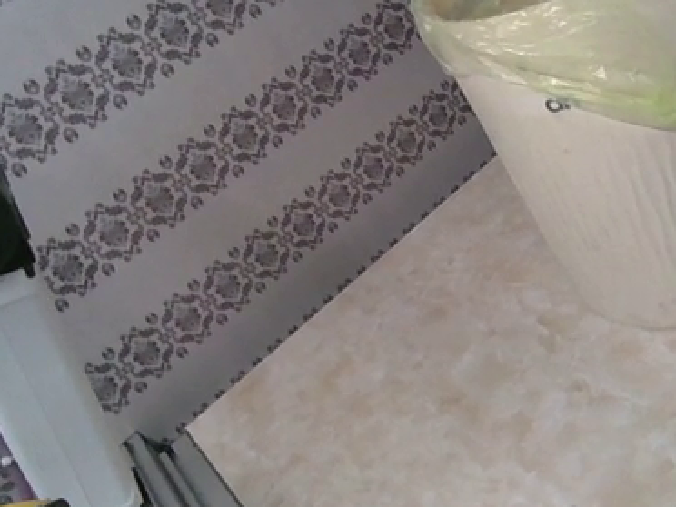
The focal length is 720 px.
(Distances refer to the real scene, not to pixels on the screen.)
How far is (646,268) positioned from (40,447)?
0.433 m

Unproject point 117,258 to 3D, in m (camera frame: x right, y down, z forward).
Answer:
(-0.237, 0.006, 0.808)

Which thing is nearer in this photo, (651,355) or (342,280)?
(651,355)

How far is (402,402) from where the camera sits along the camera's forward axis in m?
0.660

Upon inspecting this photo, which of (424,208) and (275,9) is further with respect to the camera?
(424,208)

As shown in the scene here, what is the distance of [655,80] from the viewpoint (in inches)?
16.08

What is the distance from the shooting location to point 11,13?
2.330ft

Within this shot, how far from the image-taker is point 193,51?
2.607 ft

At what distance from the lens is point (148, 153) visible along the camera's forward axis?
0.798 m

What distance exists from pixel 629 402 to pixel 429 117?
20.95 inches

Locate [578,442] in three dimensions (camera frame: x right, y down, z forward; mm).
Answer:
(182, 143, 522)

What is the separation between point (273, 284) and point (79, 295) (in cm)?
22.2

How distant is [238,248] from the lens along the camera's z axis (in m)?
0.872

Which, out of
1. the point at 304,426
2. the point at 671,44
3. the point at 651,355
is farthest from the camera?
the point at 304,426

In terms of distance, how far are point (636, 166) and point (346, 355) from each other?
0.396 m

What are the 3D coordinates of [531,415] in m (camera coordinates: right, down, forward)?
(0.157, 0.132, 0.566)

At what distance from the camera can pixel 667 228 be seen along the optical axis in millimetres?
486

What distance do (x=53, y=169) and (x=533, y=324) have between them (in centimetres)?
50.1

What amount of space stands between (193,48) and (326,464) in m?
0.458

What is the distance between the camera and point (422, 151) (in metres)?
0.961

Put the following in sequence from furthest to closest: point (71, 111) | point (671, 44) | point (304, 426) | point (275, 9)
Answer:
1. point (275, 9)
2. point (71, 111)
3. point (304, 426)
4. point (671, 44)

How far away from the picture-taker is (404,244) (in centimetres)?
88.2

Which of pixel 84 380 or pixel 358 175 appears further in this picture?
pixel 358 175
